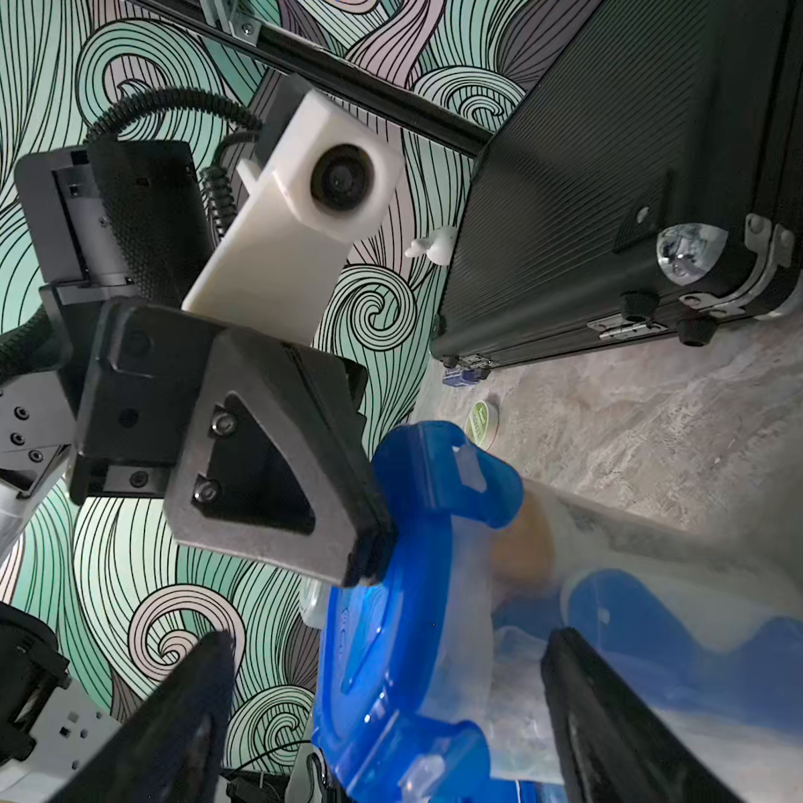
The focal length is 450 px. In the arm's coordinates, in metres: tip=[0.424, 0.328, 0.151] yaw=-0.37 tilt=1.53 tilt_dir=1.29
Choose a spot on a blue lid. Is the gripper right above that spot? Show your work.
Blue lid: pixel (440, 478)
Spot straight below the gripper: (445, 671)
Offset right in the image ≈ 0.026 m
Offset up in the image ≈ 0.028 m
Image right, in the arm's axes = (cos(yaw), sin(yaw)) = (cos(-0.37), sin(-0.37)) = (0.932, -0.362)
Image up, in the arm's axes = (-sin(yaw), cos(yaw)) = (0.362, 0.932)
Move = offset right × image right + offset up × image up = 0.026 × (0.932, -0.362) + 0.028 × (0.362, 0.932) = (0.034, 0.017) m
Target = tip + move = (0.424, 0.328) + (0.034, 0.017) = (0.458, 0.345) m
Distance to move = √(0.034² + 0.017²) = 0.038 m
Lined up (within 0.02 m)? 0.038 ≥ 0.02, so no
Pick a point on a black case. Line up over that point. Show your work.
Black case: pixel (641, 221)
Spot straight below the gripper: (445, 671)
Offset right in the image ≈ 0.089 m
Offset up in the image ≈ 0.143 m
Image right, in the arm's axes = (cos(yaw), sin(yaw)) = (cos(-0.37), sin(-0.37)) = (0.932, -0.362)
Image up, in the arm's axes = (-sin(yaw), cos(yaw)) = (0.362, 0.932)
Move = offset right × image right + offset up × image up = 0.089 × (0.932, -0.362) + 0.143 × (0.362, 0.932) = (0.135, 0.101) m
Target = tip + move = (0.424, 0.328) + (0.135, 0.101) = (0.559, 0.429) m
Distance to move = √(0.135² + 0.101²) = 0.169 m
Lined up before the move (within 0.02 m)? 0.169 ≥ 0.02, so no
